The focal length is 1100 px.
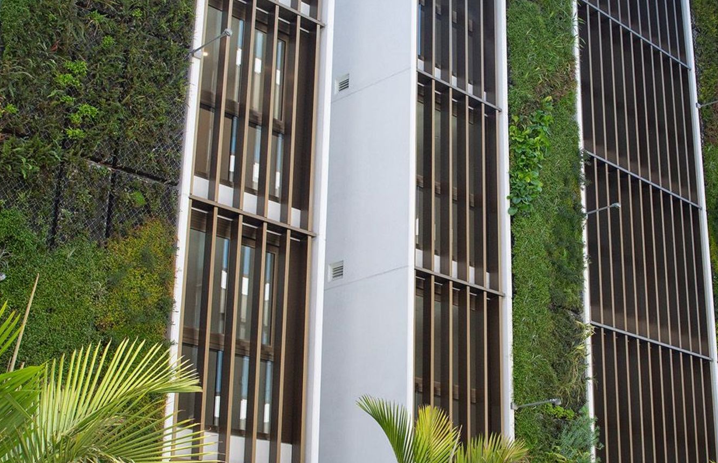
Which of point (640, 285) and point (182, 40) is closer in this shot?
point (182, 40)

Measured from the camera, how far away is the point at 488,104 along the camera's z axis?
2124cm

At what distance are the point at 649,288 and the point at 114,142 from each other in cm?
1306

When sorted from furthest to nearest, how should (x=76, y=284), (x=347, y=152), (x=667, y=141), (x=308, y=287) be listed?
1. (x=667, y=141)
2. (x=347, y=152)
3. (x=308, y=287)
4. (x=76, y=284)

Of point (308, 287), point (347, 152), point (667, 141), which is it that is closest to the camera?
point (308, 287)

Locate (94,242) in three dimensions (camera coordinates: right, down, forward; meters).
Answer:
(-3.51, 0.15, 14.98)

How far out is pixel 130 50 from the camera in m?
16.0

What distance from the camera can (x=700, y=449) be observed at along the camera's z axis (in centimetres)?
2354

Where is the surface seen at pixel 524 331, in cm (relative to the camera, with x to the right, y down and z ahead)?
(308, 185, 2035)

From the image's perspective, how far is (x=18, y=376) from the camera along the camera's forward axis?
868cm

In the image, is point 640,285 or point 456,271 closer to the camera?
point 456,271

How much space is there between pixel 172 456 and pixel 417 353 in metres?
9.38

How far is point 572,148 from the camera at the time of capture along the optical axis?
22.5m

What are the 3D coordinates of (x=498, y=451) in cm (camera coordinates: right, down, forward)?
(166, 263, 1305)

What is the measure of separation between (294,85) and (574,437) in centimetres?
829

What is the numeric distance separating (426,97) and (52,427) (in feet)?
41.5

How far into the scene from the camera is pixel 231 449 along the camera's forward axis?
16.0m

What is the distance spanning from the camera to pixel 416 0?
20.4 m

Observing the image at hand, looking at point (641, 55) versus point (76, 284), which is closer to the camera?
point (76, 284)

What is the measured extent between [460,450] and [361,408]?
182cm

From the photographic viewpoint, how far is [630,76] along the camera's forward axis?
25.1 metres

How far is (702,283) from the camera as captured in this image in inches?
991

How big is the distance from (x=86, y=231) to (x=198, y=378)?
2631 mm
